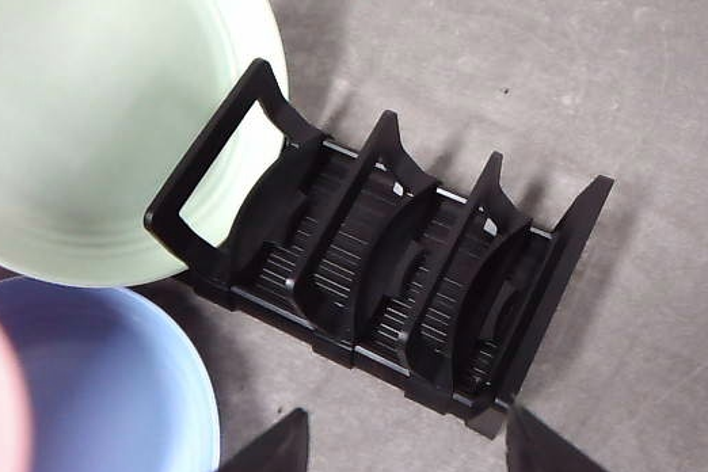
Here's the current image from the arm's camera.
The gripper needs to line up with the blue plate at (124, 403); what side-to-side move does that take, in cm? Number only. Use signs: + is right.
-14.7
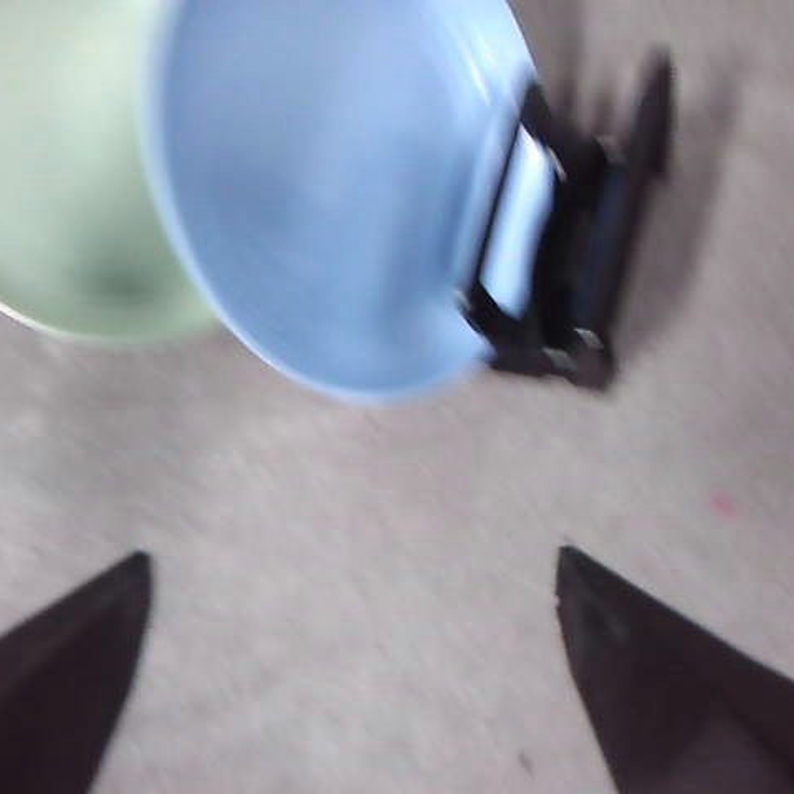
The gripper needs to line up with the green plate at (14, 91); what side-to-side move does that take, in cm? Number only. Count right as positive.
-15.0
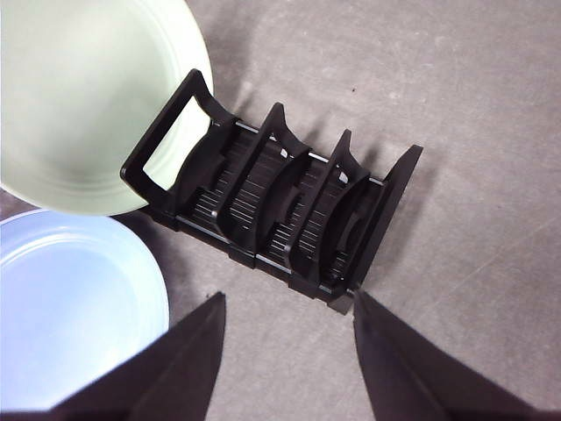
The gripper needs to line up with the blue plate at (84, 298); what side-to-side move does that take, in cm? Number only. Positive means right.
-16.4
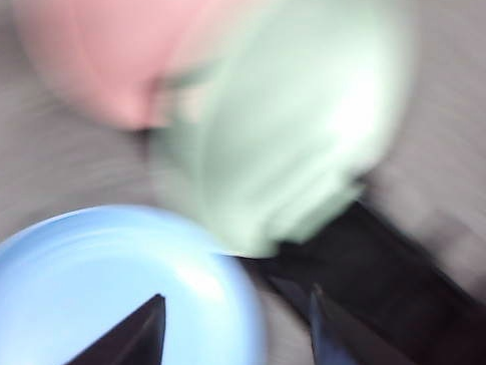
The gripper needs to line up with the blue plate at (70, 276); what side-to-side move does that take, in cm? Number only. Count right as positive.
-11.9
